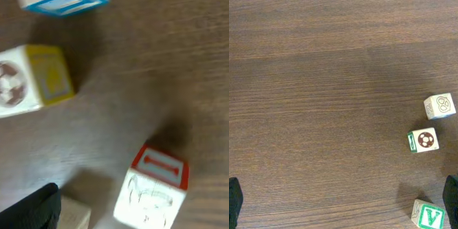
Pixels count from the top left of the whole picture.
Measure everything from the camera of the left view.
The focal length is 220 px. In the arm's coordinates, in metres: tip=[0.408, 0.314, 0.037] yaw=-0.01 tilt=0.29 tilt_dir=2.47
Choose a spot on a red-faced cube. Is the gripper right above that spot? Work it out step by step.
Red-faced cube: pixel (161, 166)
Spot straight below the gripper: (150, 184)
Offset right in the picture ≈ 0.003 m
Offset up in the picture ≈ 0.003 m
Picture right, in the arm's axes = (cos(yaw), sin(yaw)) = (cos(-0.01), sin(-0.01)) = (1.000, -0.010)
Picture up, in the arm's axes = (-sin(yaw), cos(yaw)) = (0.010, 1.000)
Move = offset right · picture right + offset up · picture up = 0.003 · (1.000, -0.010) + 0.003 · (0.010, 1.000) = (0.003, 0.003) m
New position = tip + move = (0.408, 0.314) + (0.003, 0.003) = (0.411, 0.317) m
Length of the move = √(0.003² + 0.003²) = 0.004 m
Lined up (within 0.02 m)? 0.004 < 0.02, so yes
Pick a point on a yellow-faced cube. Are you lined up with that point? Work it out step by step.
Yellow-faced cube: pixel (21, 81)
Spot straight below the gripper: (150, 184)
Offset right in the picture ≈ -0.061 m
Offset up in the picture ≈ 0.046 m
Picture right, in the arm's axes = (cos(yaw), sin(yaw)) = (cos(-0.01), sin(-0.01)) = (1.000, -0.010)
Picture up, in the arm's axes = (-sin(yaw), cos(yaw)) = (0.010, 1.000)
Move = offset right · picture right + offset up · picture up = -0.061 · (1.000, -0.010) + 0.046 · (0.010, 1.000) = (-0.061, 0.047) m
New position = tip + move = (0.408, 0.314) + (-0.061, 0.047) = (0.347, 0.361) m
Length of the move = √((-0.061)² + 0.047²) = 0.077 m
Lined up (within 0.02 m)? 0.077 ≥ 0.02, so no
